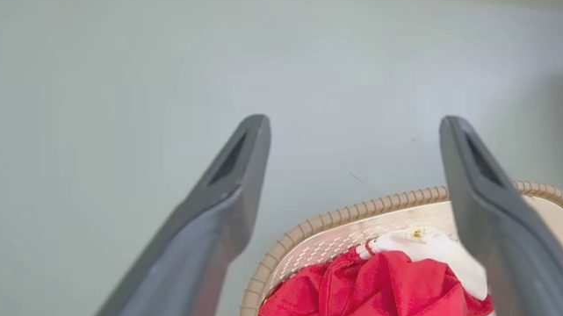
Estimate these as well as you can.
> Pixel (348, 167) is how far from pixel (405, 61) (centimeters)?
about 16.0 cm
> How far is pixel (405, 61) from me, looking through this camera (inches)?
about 19.4 in
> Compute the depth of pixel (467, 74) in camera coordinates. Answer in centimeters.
about 50.3 cm
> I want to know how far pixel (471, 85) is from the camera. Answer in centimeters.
about 49.8 cm
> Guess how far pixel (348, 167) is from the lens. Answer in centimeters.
about 43.3 cm
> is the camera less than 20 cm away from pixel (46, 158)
nope
